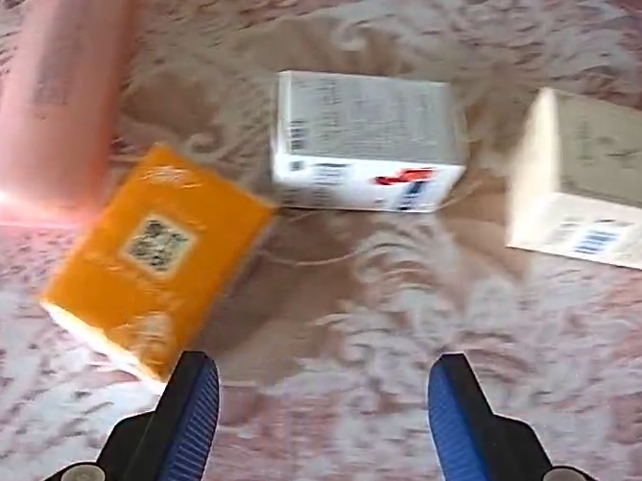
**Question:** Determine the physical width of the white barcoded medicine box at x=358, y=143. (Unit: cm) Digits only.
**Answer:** 7.1

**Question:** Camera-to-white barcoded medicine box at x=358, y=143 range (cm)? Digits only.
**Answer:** 20.9

